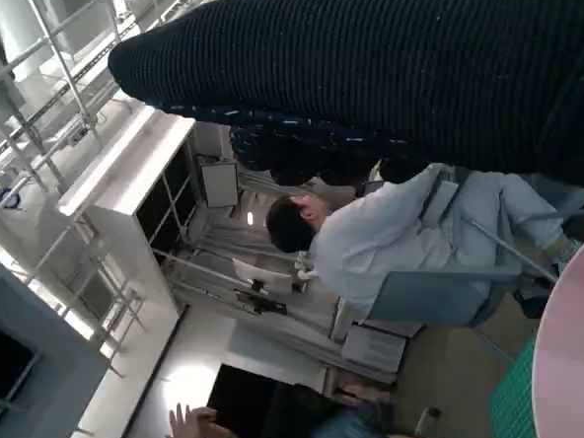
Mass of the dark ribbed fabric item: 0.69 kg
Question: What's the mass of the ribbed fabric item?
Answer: The dark ribbed fabric item has a mass of 0.69 kg.

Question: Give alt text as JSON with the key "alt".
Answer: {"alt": "Sideways view of a room with metal racks, a seated person in light clothing and dark ribbed fabric in the foreground"}

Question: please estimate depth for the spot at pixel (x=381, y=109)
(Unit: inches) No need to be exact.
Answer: 3 inches

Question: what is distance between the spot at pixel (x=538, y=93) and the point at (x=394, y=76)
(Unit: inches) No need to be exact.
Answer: 1 inch

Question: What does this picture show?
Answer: A tilted indoor view shows a person in a light top sitting on a grey chair, with dark ribbed fabric close to the camera and metal racks around the room.

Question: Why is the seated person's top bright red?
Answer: The top isn't red; it's a pale, whitish grey.

